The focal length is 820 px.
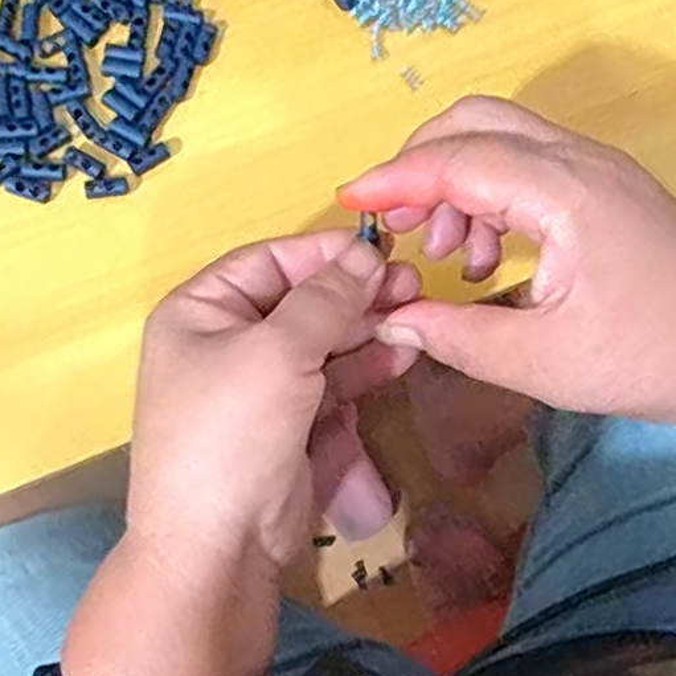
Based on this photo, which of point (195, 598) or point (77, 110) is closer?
point (195, 598)

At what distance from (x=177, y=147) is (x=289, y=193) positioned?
52mm

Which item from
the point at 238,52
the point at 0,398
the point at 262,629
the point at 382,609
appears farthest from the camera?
the point at 382,609

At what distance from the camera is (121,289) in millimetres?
336

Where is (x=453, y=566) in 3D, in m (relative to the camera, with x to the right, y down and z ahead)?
(0.103, 0.207, 0.763)

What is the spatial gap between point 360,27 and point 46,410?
0.215m

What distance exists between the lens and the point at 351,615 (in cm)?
77.5

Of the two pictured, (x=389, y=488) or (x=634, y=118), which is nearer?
(x=634, y=118)

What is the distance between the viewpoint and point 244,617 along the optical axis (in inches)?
9.19

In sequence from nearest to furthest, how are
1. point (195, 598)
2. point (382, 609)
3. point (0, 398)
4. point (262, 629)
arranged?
1. point (195, 598)
2. point (262, 629)
3. point (0, 398)
4. point (382, 609)

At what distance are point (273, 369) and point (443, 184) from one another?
76 millimetres

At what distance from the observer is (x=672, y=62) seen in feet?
1.225

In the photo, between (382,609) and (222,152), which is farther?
(382,609)

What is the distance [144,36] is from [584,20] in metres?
0.198

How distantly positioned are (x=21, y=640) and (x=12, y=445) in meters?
0.080

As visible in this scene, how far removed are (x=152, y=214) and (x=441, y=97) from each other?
137 mm

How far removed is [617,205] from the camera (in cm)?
22.5

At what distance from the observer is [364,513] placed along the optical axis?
30.94 inches

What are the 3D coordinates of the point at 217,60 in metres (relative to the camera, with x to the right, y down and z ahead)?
(-0.053, -0.123, 0.355)

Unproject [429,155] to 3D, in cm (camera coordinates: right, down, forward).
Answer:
(2.7, -5.5, 24.9)

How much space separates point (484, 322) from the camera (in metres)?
0.245

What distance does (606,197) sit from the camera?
225mm

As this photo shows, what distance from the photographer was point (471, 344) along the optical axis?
0.810 feet
